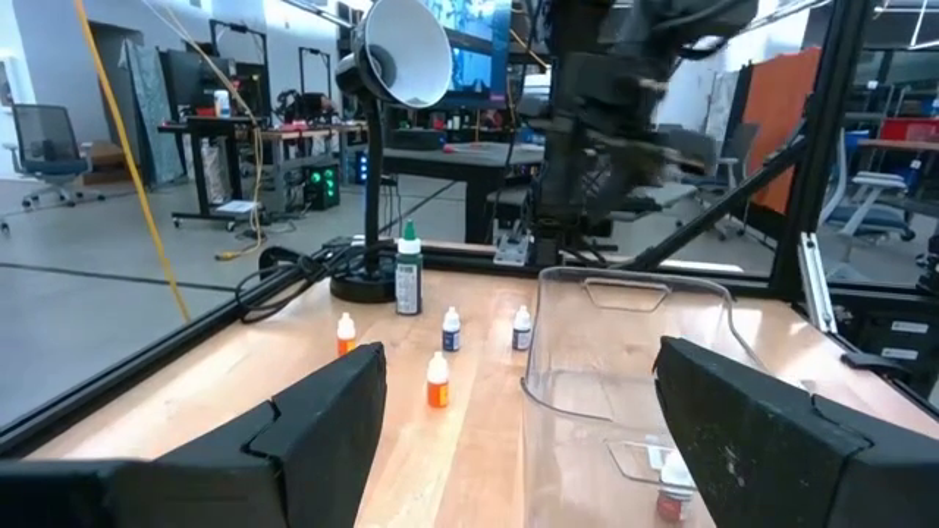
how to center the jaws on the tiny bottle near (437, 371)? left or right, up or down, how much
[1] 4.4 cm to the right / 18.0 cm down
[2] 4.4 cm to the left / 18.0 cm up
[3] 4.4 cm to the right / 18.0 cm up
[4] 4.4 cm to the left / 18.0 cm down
4
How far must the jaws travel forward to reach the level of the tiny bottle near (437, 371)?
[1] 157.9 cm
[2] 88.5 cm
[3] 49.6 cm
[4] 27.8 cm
4
